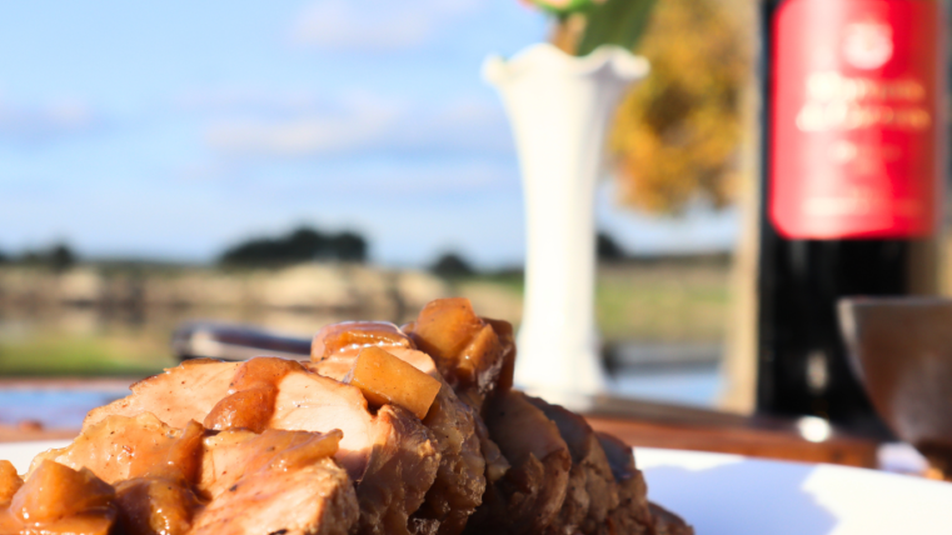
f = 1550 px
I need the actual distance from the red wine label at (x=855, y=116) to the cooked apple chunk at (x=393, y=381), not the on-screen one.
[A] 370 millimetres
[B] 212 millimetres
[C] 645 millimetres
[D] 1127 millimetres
A
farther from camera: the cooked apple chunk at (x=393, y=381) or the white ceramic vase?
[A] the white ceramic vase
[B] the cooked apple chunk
A
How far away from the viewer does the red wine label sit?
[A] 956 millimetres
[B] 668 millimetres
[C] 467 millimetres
B
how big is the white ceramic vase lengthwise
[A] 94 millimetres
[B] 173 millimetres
B
